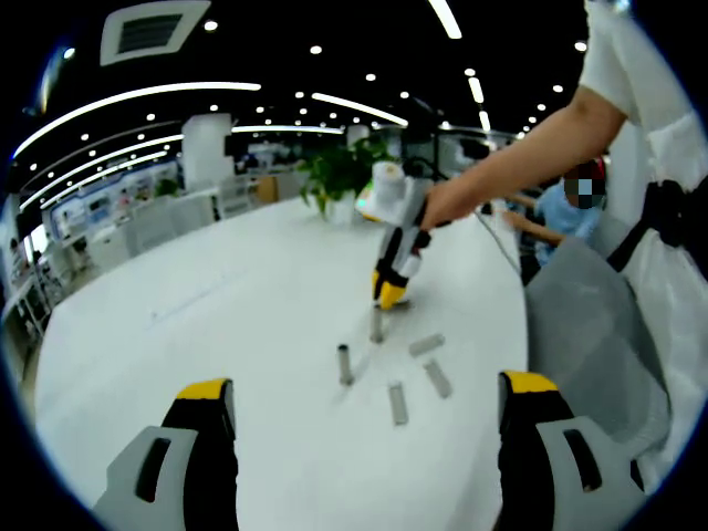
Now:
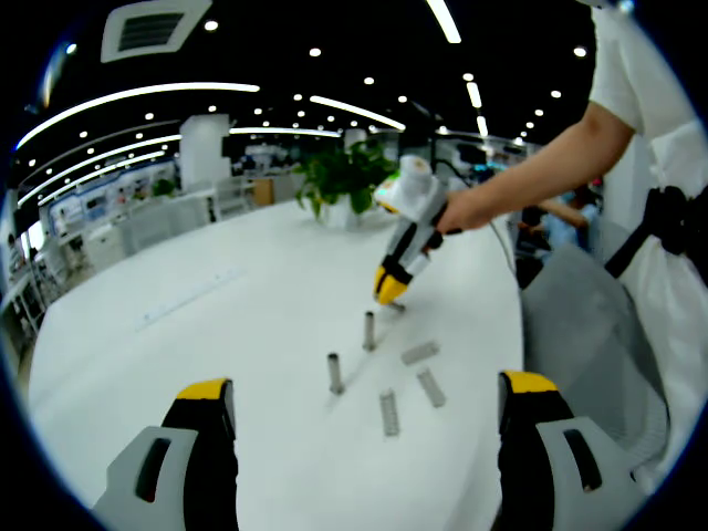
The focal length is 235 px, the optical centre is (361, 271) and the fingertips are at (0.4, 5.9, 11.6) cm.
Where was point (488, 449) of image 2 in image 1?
[490, 445]
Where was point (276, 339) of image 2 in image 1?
[283, 334]
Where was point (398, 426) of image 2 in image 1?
[406, 416]
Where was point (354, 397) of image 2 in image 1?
[363, 388]
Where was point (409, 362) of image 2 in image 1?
[416, 353]
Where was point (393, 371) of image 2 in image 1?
[400, 362]
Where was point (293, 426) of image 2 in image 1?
[302, 418]
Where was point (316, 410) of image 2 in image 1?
[325, 402]
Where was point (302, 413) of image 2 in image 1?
[311, 405]
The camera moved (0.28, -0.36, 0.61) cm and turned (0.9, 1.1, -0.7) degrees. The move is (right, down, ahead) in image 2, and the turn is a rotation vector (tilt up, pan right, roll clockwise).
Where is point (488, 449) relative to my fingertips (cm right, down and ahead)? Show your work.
In image 1: (490, 445)
Lens distortion: too large to triangulate
Depth by eye: about 15.7 cm
Right of the camera: about 12.6 cm
Down from the camera: about 17.7 cm
Offset = (right, down, depth) - fingertips = (12.6, 17.7, 15.7) - (0.4, 5.9, 11.6) = (12.2, 11.8, 4.1) cm
Between the fingers? no
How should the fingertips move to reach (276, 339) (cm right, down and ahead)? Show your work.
In image 1: (283, 334)
Lens distortion: small
Without the rotation = (283, 334) rotated by (-0.9, -1.1, 0.7) degrees = (277, 337)
Parallax in y = 337 - 339 = -2 px, too small to triangulate
Depth by eye: about 31.1 cm
Right of the camera: about -12.3 cm
Down from the camera: about 9.7 cm
Offset = (right, down, depth) - fingertips = (-12.3, 9.7, 31.1) - (0.4, 5.9, 11.6) = (-12.7, 3.8, 19.5) cm
Between the fingers? no
